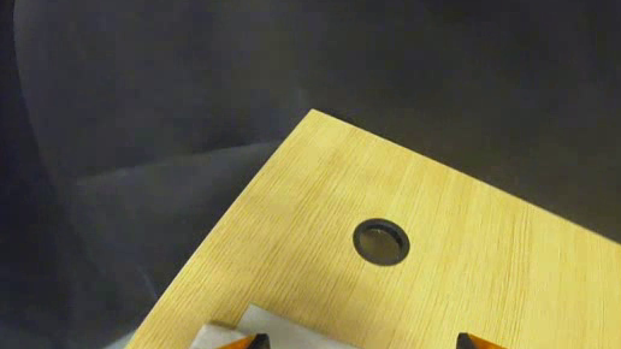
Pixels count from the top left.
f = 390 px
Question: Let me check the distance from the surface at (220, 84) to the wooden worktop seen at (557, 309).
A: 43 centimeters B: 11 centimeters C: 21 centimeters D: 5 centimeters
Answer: A

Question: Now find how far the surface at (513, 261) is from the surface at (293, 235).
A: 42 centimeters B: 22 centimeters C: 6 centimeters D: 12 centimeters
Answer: B

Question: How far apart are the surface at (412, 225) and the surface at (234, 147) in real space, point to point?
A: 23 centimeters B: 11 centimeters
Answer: A

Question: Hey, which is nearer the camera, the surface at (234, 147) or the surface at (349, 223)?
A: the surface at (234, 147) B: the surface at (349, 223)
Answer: B

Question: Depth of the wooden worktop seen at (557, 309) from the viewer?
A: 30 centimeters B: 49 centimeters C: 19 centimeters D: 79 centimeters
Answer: A

